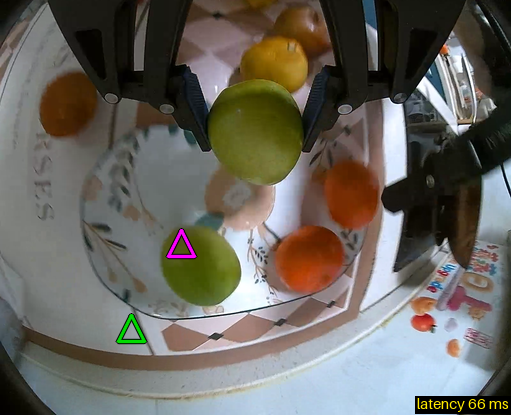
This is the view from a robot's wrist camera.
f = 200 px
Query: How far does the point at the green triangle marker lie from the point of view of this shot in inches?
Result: About 5.8 inches
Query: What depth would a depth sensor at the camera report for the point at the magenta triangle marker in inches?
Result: About 4.7 inches
